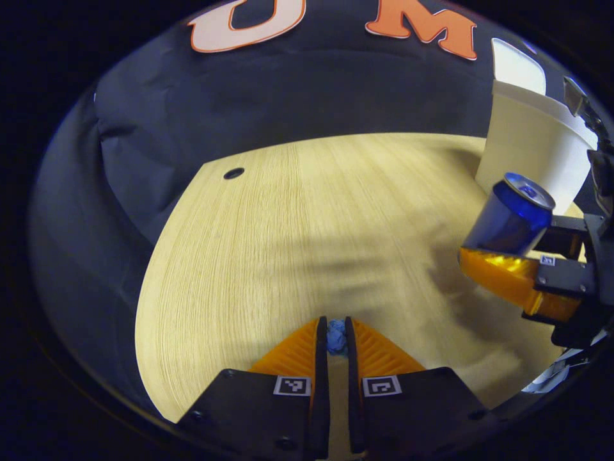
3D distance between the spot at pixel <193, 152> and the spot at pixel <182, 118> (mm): 135
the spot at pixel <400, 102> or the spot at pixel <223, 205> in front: spot at pixel <223, 205>
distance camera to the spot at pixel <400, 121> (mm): 516
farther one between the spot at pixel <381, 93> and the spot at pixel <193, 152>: spot at pixel <193, 152>
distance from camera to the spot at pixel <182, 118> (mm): 416
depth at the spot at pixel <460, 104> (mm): 408
